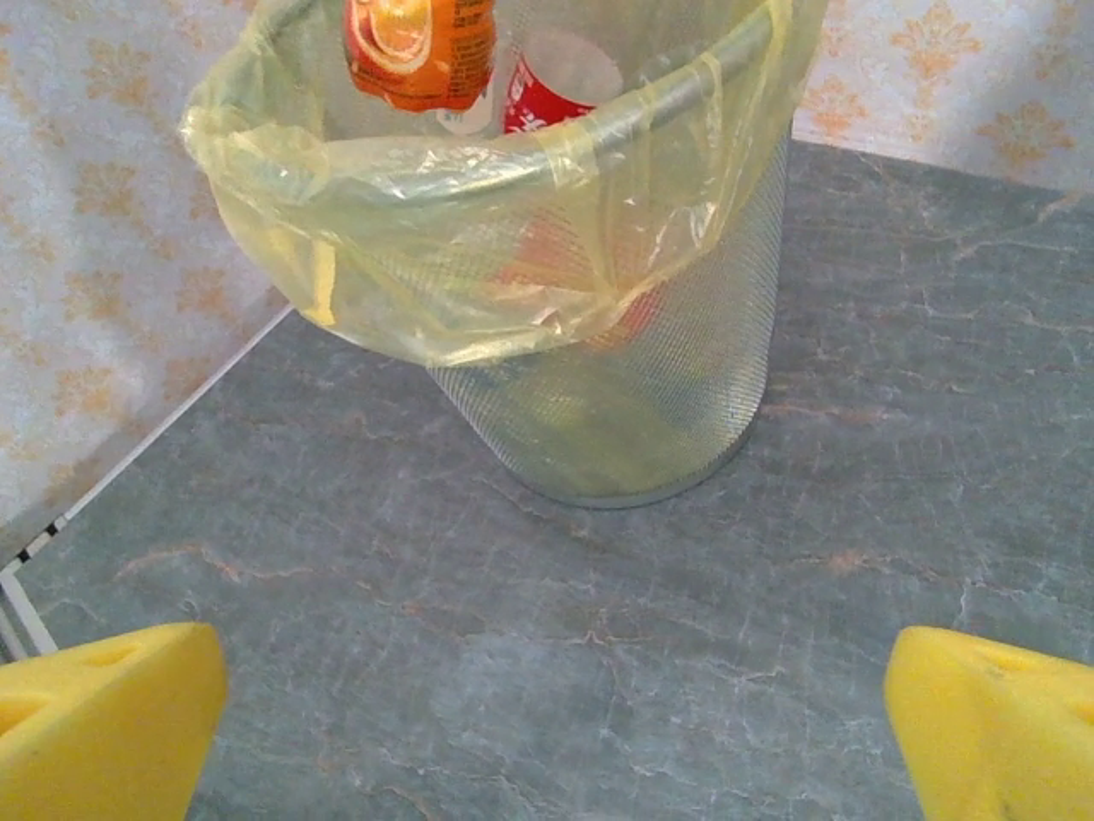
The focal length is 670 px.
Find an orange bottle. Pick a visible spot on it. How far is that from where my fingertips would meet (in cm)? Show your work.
Where the fingertips would meet: at (556, 656), depth ~ 9.3 cm
Orange bottle: at (419, 55), depth ~ 26.0 cm
Ahead = object depth - fingertip depth = 26.0 - 9.3 = 16.7 cm
Right of the fingertips ~ -5.3 cm
Down from the fingertips ~ -17.2 cm
Total distance = sqrt(ahead**2 + right**2 + down**2) = sqrt(16.7**2 + (-5.3)**2 + (-17.2)**2) = 24.6 cm
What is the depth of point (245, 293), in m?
0.704
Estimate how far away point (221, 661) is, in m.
0.092
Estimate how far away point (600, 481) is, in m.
0.403
